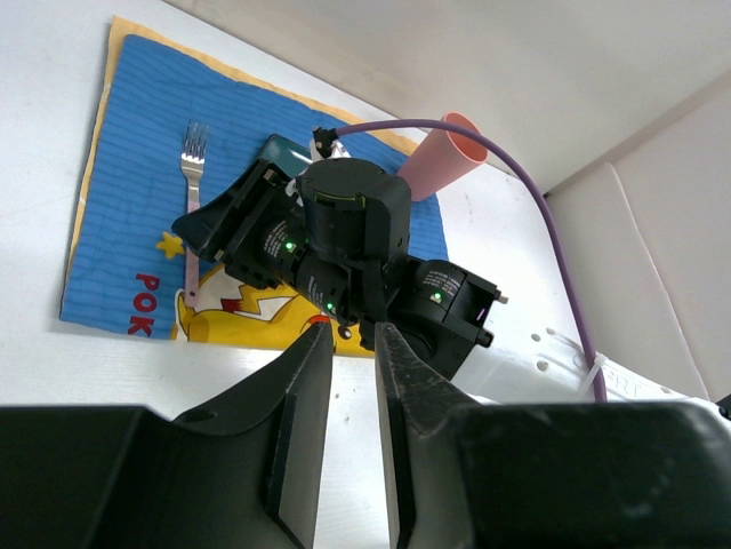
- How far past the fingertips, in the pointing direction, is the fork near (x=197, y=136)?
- 36.1 cm
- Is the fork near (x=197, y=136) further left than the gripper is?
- Yes
